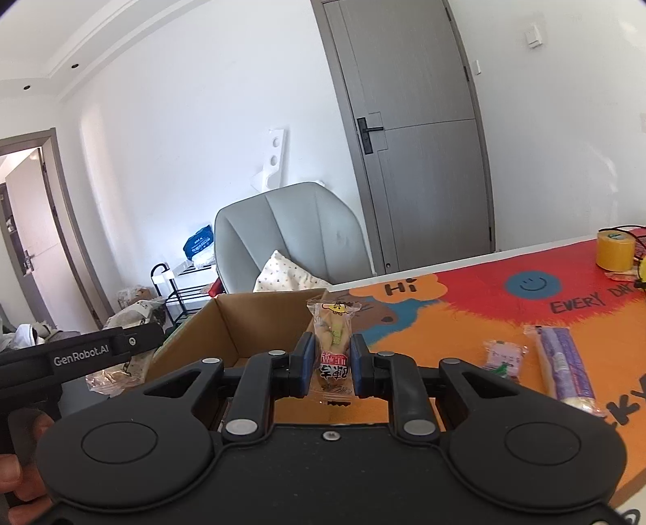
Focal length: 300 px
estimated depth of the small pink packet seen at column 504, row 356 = 0.247 metres
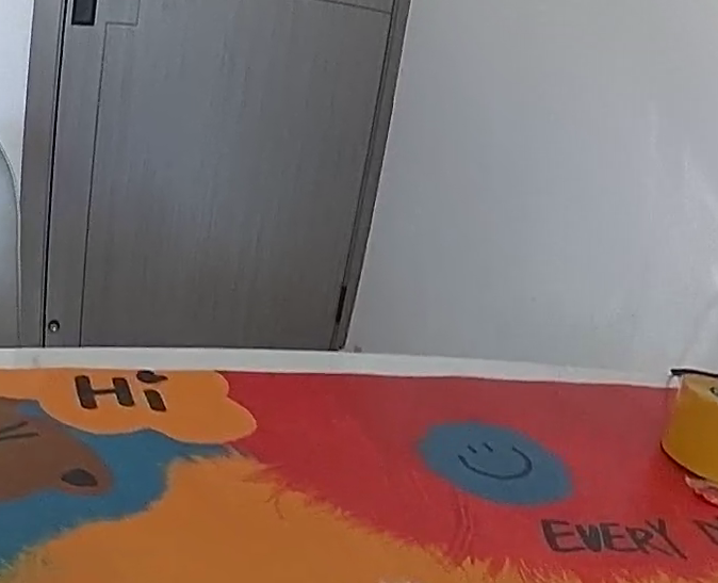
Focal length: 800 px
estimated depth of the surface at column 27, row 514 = 0.310 metres
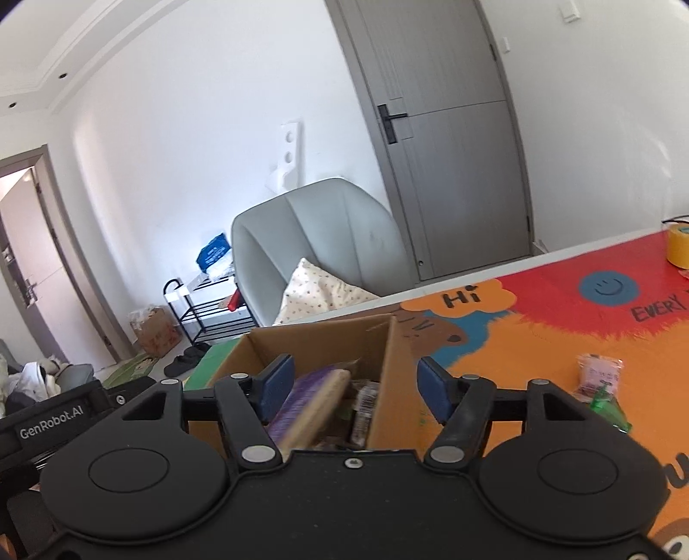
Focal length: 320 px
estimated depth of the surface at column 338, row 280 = 0.881 metres
